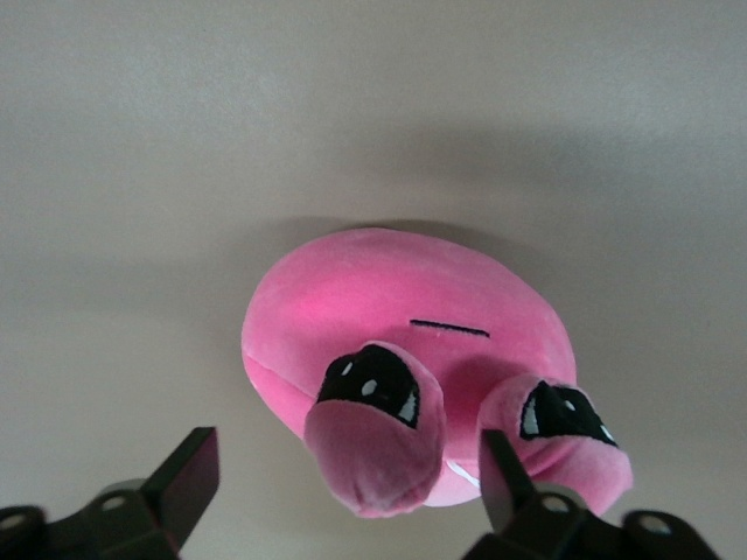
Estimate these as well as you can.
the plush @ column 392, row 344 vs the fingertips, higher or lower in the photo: higher
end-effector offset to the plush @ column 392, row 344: right: 1.6 cm, then up: 3.8 cm, then forward: 1.5 cm
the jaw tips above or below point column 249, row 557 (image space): above
